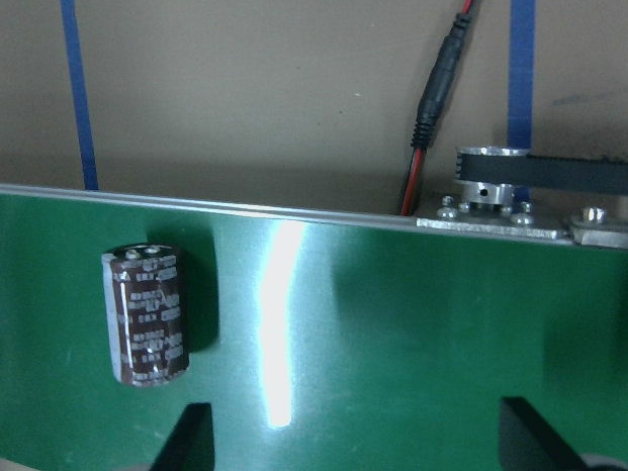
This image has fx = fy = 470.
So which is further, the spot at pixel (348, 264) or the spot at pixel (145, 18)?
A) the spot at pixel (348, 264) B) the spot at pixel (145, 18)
B
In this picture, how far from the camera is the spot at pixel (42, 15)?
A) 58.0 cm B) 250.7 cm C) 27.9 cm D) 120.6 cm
C
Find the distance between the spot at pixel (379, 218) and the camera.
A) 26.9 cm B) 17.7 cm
B
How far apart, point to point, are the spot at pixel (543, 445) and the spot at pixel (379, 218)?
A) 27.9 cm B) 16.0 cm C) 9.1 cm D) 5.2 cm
C
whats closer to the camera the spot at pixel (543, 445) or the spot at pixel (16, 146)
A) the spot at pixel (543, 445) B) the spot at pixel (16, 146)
A
